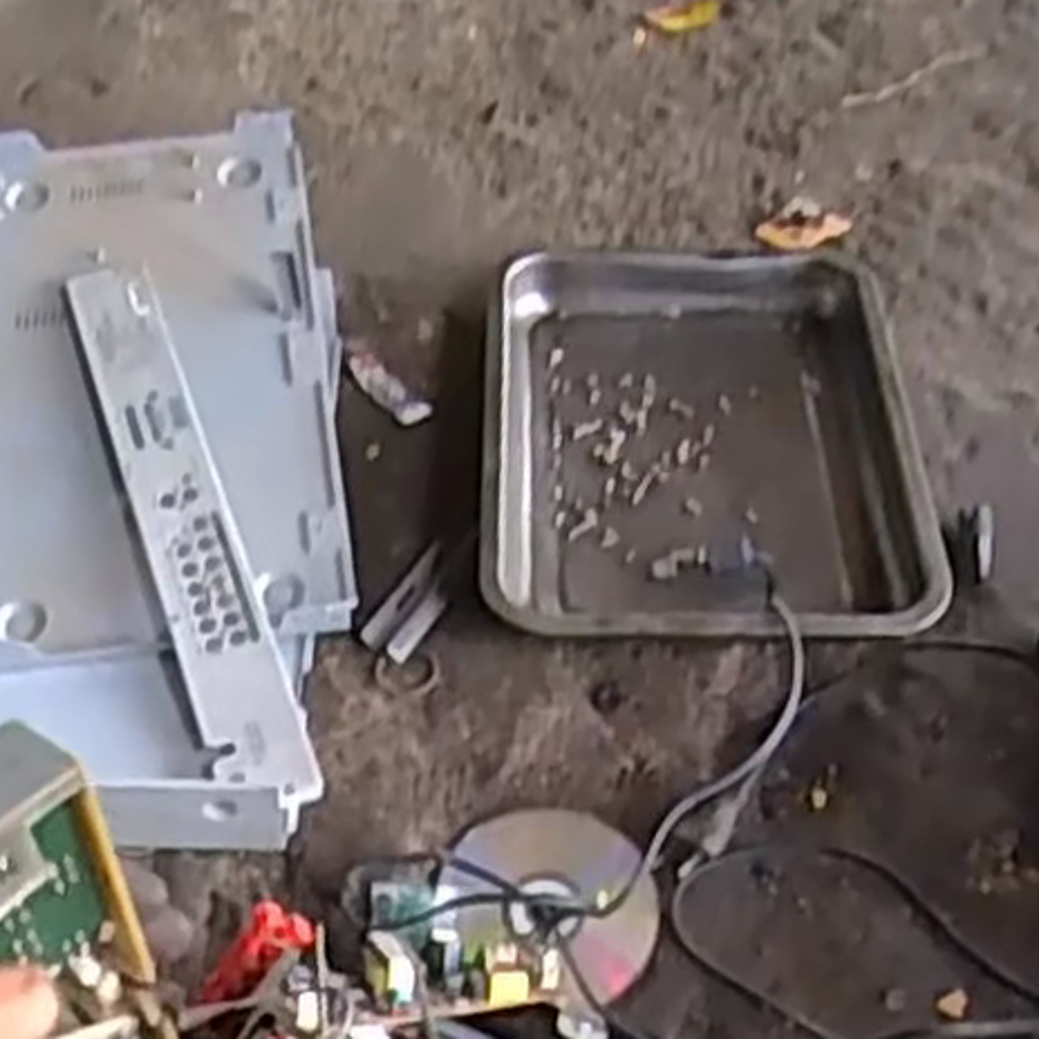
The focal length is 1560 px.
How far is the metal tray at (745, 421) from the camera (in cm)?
100.3
